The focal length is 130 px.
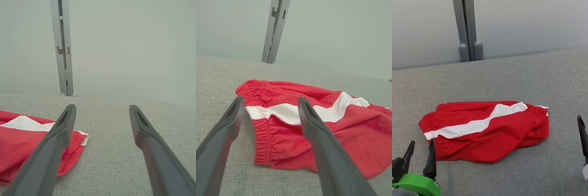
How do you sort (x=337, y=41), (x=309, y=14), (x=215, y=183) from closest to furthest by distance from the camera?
(x=215, y=183) → (x=309, y=14) → (x=337, y=41)

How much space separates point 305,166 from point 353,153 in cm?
7.1

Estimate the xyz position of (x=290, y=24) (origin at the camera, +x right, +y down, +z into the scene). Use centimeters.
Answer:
(-1.5, -35.1, 63.0)

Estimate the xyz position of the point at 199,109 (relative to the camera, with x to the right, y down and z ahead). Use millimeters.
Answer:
(-152, 19, 192)

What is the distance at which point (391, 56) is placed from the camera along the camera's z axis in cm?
97.5

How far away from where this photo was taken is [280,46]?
2.236ft

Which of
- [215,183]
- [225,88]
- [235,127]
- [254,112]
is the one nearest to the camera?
[215,183]

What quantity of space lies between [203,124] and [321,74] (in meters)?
0.366

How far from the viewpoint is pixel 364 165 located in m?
0.194

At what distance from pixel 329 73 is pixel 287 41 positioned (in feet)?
1.057

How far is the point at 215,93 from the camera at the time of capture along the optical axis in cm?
23.0

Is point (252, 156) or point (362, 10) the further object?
point (362, 10)

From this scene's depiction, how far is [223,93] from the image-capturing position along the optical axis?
0.772 ft

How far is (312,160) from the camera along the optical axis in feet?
0.587

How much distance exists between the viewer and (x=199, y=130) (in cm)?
16.8

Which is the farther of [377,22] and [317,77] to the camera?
[377,22]

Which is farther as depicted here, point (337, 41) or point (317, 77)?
point (337, 41)

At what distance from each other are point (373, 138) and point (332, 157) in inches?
7.36

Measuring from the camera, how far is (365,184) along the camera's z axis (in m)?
0.057

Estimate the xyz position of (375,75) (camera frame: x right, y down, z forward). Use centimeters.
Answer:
(57.1, -16.1, 105.0)

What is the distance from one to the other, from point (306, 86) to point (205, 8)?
54.1cm

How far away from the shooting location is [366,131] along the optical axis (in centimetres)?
22.4

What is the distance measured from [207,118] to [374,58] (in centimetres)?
102.8
